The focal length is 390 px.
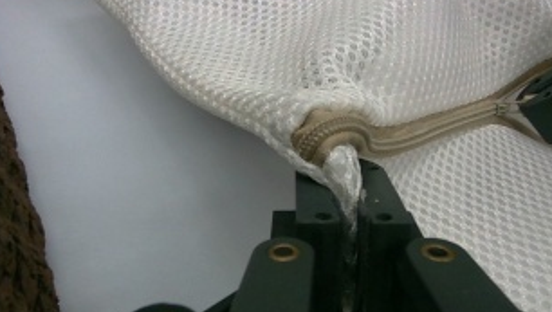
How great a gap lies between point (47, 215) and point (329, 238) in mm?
136

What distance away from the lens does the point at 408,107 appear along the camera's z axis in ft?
0.454

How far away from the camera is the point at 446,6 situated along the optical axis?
0.541 feet

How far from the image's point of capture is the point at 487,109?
16.7 cm

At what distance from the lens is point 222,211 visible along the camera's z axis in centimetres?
17.6

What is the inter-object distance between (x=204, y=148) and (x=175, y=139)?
0.016m

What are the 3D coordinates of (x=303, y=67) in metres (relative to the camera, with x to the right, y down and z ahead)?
(0.009, -0.028, 0.126)

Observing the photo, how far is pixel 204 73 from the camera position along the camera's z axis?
13.8 cm

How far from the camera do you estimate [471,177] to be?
150 millimetres

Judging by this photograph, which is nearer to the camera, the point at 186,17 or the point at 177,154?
the point at 186,17

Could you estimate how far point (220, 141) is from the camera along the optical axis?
0.672 ft

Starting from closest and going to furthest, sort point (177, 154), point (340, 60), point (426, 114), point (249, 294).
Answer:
1. point (249, 294)
2. point (340, 60)
3. point (426, 114)
4. point (177, 154)

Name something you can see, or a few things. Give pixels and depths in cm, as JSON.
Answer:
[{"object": "tan zipper", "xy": [426, 128], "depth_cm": 14.9}]

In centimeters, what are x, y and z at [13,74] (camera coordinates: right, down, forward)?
(-14.3, -4.4, 22.5)

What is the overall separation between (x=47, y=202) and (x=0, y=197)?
0.048 m

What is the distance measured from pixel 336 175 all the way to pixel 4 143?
13.5 centimetres

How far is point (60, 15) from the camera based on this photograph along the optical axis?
268mm

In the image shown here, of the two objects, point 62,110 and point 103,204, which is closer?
point 103,204
